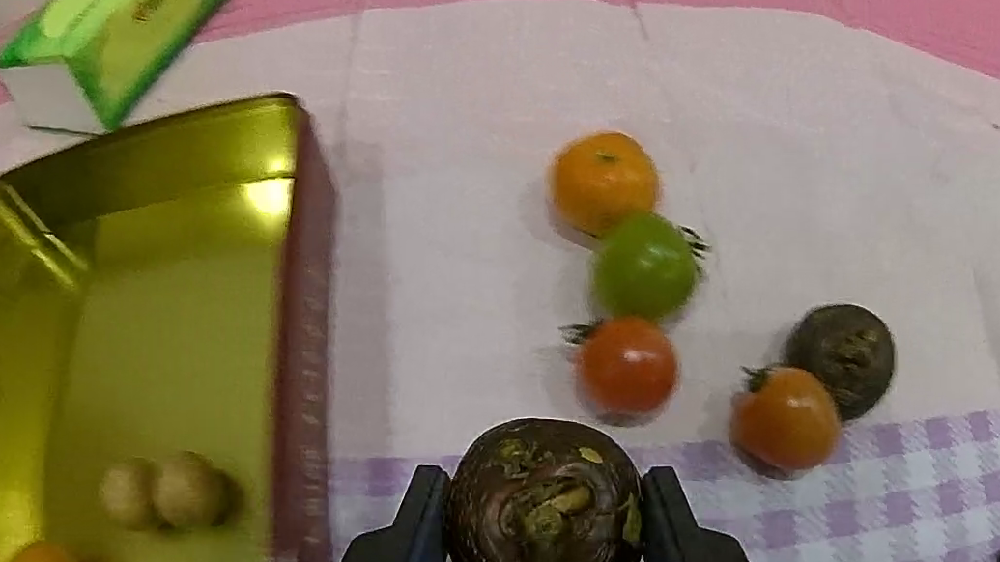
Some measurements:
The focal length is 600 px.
> For the dark brown round fruit @ (546,520) to reach the red tomato @ (628,366), which depth direction relative to the camera is needed: farther or closer?
farther
> Would a finger opening of 0.07 metres be wide enough for the red tomato @ (628,366)? Answer yes or no.
yes
> which way does the green tissue pack need to move to get to the red tomato @ (628,366)? left or right?
right
